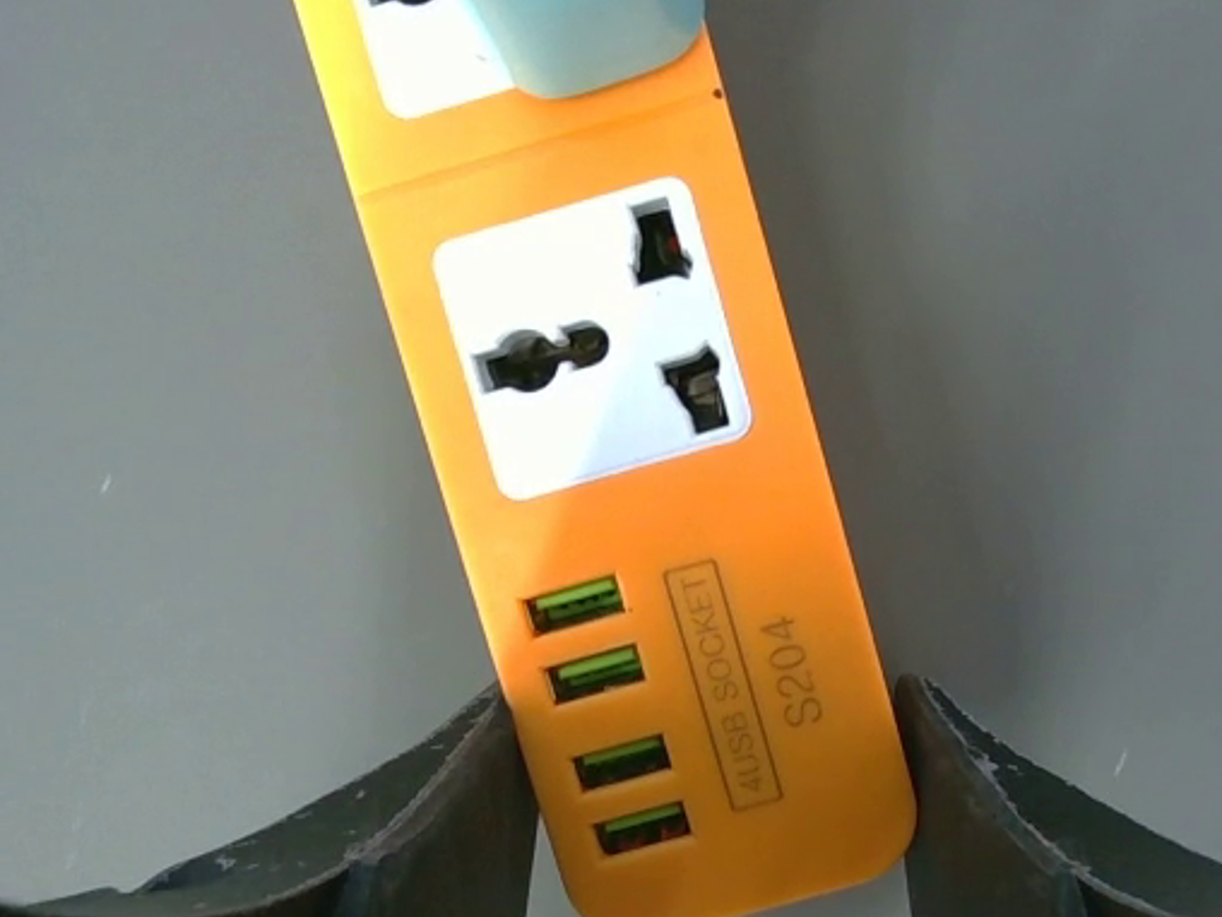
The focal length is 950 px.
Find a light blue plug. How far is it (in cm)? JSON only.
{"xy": [568, 37], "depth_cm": 10.3}
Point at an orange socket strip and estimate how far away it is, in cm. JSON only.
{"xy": [568, 249], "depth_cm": 11.5}
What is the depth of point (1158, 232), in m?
0.140
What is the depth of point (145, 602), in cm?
16.1
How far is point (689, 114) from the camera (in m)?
0.112
